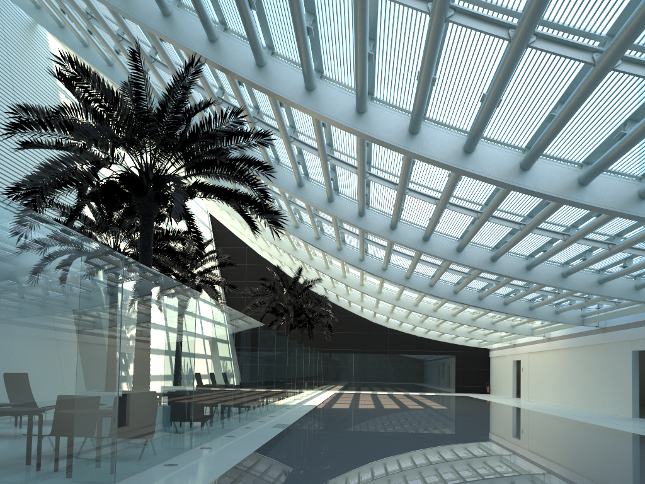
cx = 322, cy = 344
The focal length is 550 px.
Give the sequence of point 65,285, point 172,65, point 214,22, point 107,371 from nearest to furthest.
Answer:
1. point 65,285
2. point 107,371
3. point 214,22
4. point 172,65

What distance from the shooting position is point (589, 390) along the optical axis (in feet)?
72.1

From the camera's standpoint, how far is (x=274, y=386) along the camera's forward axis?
1773 cm

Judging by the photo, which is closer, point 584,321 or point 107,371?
point 107,371

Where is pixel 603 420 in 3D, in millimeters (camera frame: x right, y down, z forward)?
(8856, 2391, 17331)

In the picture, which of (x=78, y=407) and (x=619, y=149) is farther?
(x=619, y=149)

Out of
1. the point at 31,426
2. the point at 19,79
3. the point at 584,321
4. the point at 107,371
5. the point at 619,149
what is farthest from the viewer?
the point at 584,321

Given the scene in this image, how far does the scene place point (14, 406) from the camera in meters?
4.46

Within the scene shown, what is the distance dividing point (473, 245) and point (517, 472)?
8646mm

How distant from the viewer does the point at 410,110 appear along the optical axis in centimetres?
920

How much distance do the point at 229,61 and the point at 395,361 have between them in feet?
99.4

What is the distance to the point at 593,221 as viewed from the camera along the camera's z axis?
34.6 feet

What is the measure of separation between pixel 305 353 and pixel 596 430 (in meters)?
14.9

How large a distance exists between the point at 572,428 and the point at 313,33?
1168cm

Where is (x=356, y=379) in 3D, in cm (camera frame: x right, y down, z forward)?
(236, 244, 3848)

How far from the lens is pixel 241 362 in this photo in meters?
12.8

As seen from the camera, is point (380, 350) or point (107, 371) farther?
point (380, 350)

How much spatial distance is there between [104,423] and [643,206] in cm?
858

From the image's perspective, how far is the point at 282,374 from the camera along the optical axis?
63.5 feet

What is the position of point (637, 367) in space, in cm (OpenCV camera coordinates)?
(1062, 79, 1850)

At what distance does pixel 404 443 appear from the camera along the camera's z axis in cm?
1075

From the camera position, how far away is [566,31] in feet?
20.1

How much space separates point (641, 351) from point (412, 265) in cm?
1489
